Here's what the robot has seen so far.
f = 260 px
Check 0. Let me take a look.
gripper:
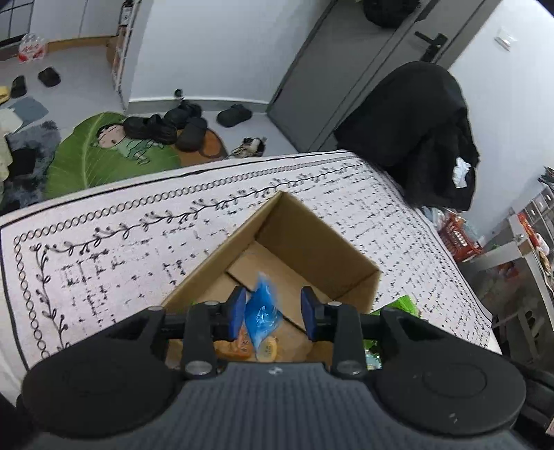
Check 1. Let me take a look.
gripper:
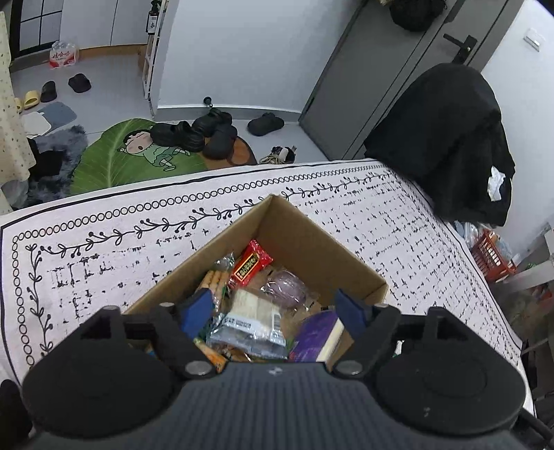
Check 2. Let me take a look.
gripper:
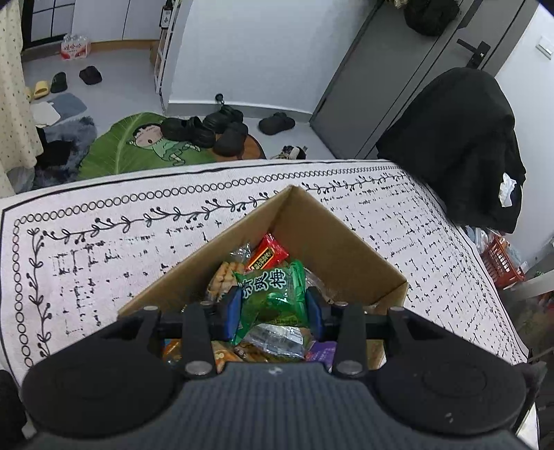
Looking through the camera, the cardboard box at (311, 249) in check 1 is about 27 cm away.
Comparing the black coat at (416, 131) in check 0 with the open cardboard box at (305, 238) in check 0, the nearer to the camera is the open cardboard box.
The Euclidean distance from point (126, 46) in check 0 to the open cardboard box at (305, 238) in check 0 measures 137 cm.
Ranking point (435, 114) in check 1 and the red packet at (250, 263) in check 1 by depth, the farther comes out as point (435, 114) in check 1.
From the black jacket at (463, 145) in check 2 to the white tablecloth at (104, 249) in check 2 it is 67 cm.
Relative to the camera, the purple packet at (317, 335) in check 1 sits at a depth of 22 cm.
